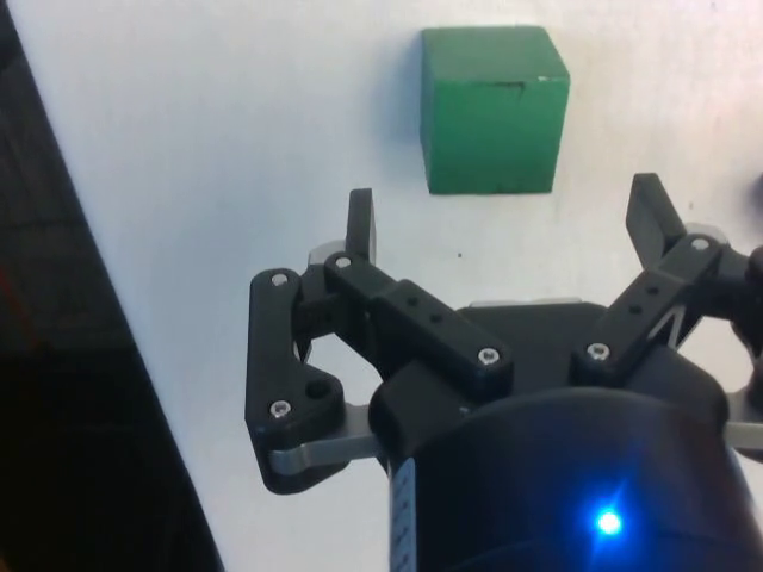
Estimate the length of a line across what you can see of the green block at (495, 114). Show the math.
Real size ≈ 6.8 cm
Endpoints: (495, 26), (495, 193)
Size in pixels = 193 − 26 = 167 px
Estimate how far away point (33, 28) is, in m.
0.29
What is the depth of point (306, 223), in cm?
35.5
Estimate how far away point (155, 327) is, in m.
0.40
